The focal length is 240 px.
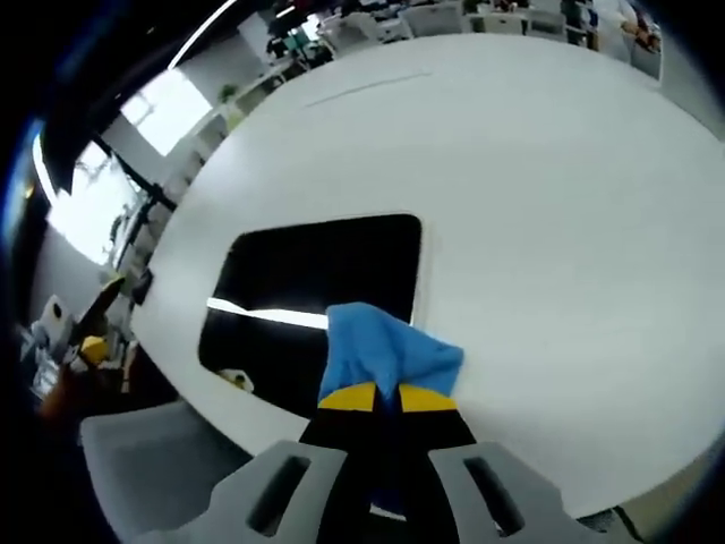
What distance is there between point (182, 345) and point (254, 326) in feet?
0.525

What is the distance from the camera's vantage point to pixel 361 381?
108mm

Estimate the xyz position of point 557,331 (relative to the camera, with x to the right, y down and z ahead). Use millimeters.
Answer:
(109, 33, 109)

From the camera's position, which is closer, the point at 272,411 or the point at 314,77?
the point at 272,411

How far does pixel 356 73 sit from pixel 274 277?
1.995 ft

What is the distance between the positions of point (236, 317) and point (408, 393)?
0.181 meters

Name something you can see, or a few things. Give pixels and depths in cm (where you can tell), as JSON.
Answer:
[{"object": "mirror", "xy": [312, 289]}, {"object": "blue cleaning cloth", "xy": [385, 354], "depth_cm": 10.8}, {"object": "white table", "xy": [544, 204], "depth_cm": 14.5}]

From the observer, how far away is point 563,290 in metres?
0.117

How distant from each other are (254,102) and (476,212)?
4467 millimetres

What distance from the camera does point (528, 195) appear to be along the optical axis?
0.501 ft

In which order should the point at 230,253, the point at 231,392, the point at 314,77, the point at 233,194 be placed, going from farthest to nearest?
the point at 314,77 > the point at 233,194 > the point at 230,253 > the point at 231,392

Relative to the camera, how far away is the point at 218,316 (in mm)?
211

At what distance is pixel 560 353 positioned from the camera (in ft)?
0.338

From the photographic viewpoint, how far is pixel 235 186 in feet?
1.174

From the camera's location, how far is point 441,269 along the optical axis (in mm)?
153

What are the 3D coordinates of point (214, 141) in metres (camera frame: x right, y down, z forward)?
(-3.132, -2.651, 3.337)

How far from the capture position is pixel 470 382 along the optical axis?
0.117 metres
